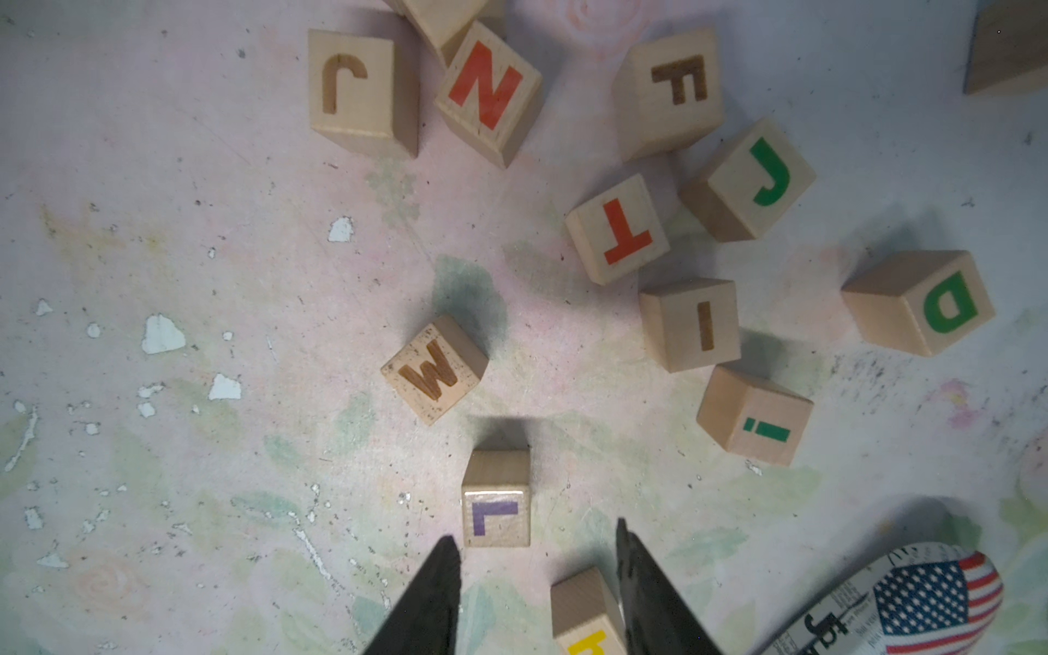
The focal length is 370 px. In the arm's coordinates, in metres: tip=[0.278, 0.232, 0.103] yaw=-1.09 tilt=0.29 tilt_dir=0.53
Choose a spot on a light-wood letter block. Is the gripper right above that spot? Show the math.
Light-wood letter block: pixel (755, 415)
Spot straight below the gripper: (533, 413)
Gap right in the image ≈ 0.092 m
Gap up in the image ≈ 0.012 m
Image right, in the arm's axes = (cos(yaw), sin(yaw)) = (cos(-1.09), sin(-1.09)) = (0.462, -0.887)
Image up, in the arm's axes = (-sin(yaw), cos(yaw)) = (0.887, 0.462)
Move = gap right × image right + gap up × image up = 0.092 × (0.462, -0.887) + 0.012 × (0.887, 0.462) = (0.053, -0.076) m
New position = tip + move = (0.278, 0.232) + (0.053, -0.076) = (0.331, 0.156) m
Distance to move = √(0.053² + (-0.076)²) = 0.093 m
Lined up (within 0.02 m)? 0.093 ≥ 0.02, so no
